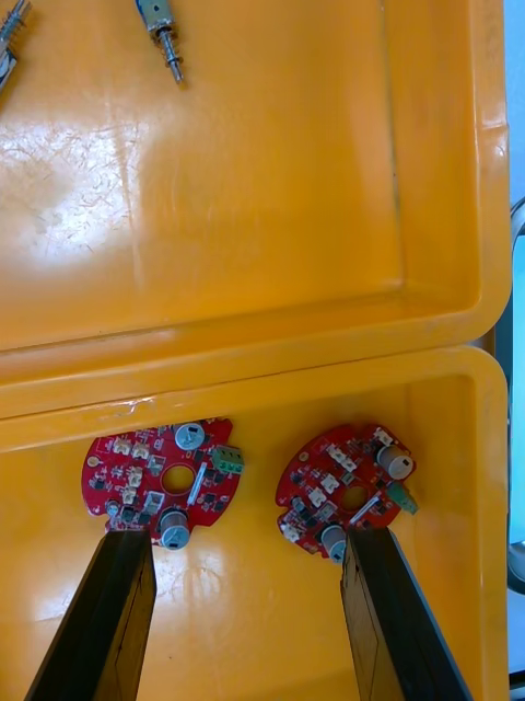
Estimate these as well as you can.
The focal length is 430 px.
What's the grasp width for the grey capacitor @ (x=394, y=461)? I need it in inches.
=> 0.6 inches.
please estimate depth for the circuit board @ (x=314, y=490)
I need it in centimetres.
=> 25.8 centimetres.
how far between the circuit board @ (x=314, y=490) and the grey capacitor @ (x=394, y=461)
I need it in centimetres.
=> 5.0 centimetres.
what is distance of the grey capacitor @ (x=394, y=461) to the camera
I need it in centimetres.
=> 25.0 centimetres.
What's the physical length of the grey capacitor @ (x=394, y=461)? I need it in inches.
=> 0.8 inches.
